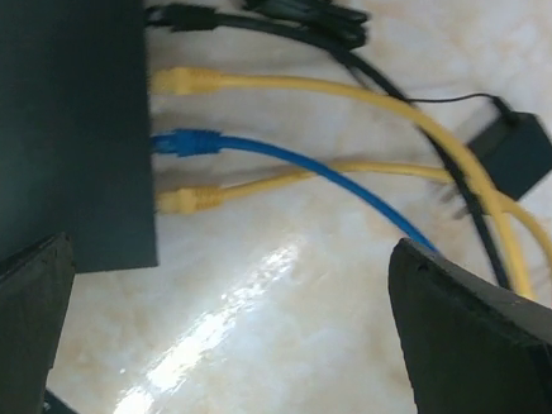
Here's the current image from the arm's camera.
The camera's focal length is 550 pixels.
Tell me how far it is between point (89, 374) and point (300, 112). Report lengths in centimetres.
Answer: It's about 17.7 centimetres.
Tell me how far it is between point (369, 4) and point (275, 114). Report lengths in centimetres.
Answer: It's about 7.4 centimetres.
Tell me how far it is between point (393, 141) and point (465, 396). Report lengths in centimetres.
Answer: It's about 21.3 centimetres.
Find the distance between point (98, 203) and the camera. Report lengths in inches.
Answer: 9.5 inches from the camera.
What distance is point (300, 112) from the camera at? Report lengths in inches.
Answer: Roughly 11.2 inches from the viewpoint.
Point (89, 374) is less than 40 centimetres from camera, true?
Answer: yes
